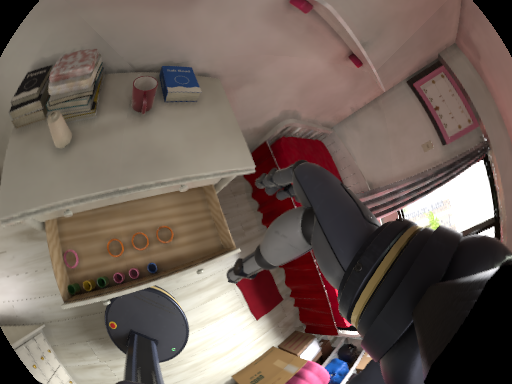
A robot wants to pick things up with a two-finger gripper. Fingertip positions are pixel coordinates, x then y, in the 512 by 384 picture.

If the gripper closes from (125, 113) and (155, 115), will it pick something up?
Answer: No

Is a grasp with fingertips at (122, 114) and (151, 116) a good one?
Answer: No

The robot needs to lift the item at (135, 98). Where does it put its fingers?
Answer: [[128, 94], [155, 97]]

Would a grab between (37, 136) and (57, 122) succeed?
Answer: No

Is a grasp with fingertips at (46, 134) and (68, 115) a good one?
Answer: Yes

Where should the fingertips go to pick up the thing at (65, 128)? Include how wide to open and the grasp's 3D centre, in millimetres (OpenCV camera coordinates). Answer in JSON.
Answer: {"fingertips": [[47, 131], [66, 116]], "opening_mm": 66, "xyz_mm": [-486, -166, 196]}

